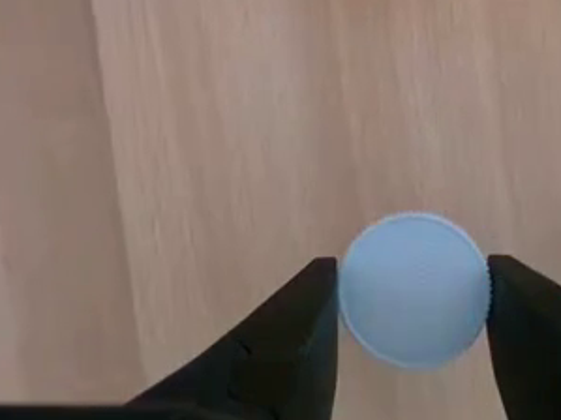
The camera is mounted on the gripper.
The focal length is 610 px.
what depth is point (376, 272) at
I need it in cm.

Approximately 10.4 cm.

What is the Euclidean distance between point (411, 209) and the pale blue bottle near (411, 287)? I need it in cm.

About 7.0 cm, straight-line.

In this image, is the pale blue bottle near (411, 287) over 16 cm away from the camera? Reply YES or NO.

NO

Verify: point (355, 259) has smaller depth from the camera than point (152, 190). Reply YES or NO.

YES

